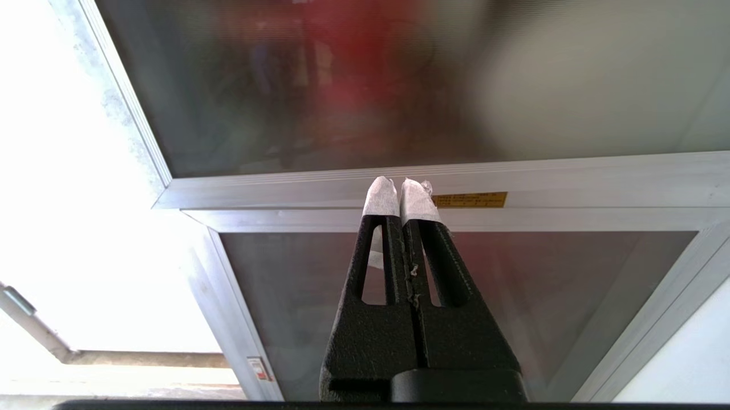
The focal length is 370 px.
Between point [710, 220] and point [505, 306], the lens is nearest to point [710, 220].
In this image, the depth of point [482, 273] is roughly forty-five centimetres.
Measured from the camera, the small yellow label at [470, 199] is thirty-seven centimetres away.
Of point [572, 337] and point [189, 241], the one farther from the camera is point [572, 337].
